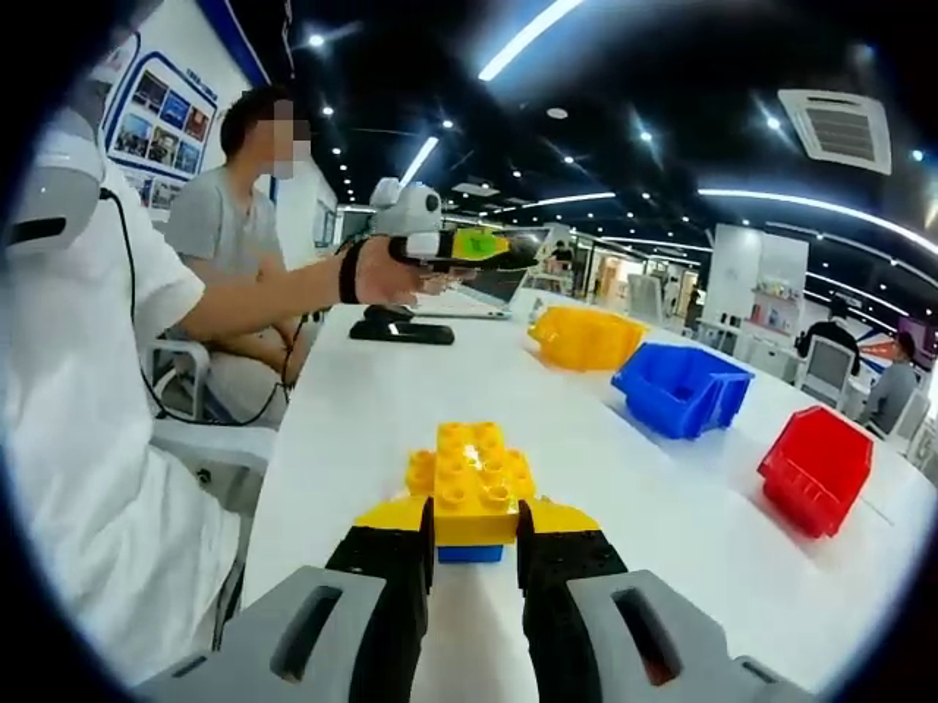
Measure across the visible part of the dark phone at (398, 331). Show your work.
Real span: about 16.5 cm
Opposite edges: (352, 329), (453, 335)
Apparent span = sqrt((453 - 352)^2 + (335 - 329)^2) = 101 px
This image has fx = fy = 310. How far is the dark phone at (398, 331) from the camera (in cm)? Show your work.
Depth = focal length * real span / apparent span = 310 * 16.5 / 101 = 50.6 cm
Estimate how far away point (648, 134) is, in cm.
228.7
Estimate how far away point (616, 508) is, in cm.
17.9
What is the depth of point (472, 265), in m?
0.285
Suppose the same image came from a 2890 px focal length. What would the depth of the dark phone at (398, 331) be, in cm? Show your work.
Depth = focal length * real span / apparent span = 2890 * 16.5 / 101 = 472.1 cm
